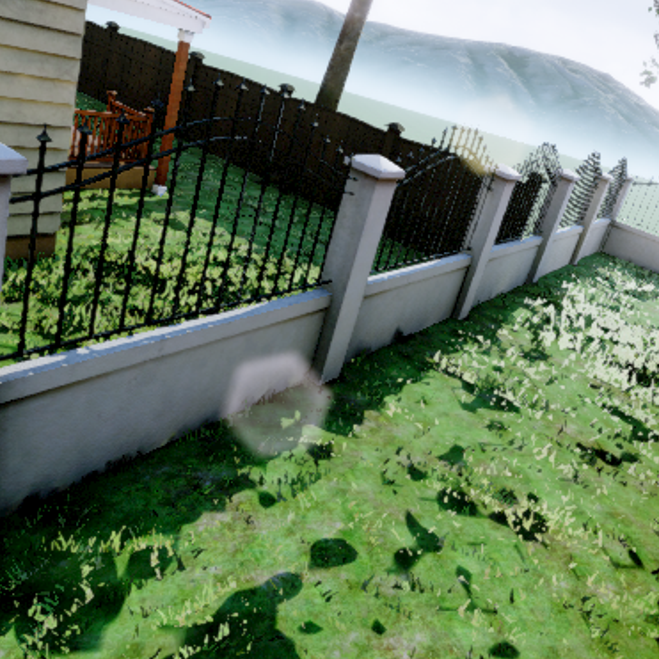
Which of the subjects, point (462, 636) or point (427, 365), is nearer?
point (462, 636)

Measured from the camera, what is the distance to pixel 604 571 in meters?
4.61

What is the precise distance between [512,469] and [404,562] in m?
1.76

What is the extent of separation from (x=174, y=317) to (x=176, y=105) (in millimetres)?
6753

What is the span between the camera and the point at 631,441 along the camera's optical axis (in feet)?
21.0

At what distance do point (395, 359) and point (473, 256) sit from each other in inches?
89.7

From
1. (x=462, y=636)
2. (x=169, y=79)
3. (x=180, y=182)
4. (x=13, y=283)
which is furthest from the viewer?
(x=169, y=79)

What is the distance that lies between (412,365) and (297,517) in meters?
2.92

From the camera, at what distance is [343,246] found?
17.9 ft

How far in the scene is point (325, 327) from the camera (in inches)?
229

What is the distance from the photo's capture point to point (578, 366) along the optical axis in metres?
8.04

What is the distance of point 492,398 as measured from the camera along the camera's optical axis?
6.60 metres

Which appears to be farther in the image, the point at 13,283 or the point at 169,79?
the point at 169,79

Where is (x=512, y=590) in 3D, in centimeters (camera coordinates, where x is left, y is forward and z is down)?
(-131, 416, 180)

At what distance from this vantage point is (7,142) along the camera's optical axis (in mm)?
6070

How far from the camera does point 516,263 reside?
10.0 meters

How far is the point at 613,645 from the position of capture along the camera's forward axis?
4017mm

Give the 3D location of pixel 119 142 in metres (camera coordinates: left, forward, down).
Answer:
(1.16, 3.24, -1.07)

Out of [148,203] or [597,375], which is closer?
[597,375]

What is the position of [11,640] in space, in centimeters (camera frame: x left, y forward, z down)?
(156, 334, 152)

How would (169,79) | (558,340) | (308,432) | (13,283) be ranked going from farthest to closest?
1. (169,79)
2. (558,340)
3. (13,283)
4. (308,432)

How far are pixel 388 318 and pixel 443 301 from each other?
149 cm

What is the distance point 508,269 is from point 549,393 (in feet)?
11.0
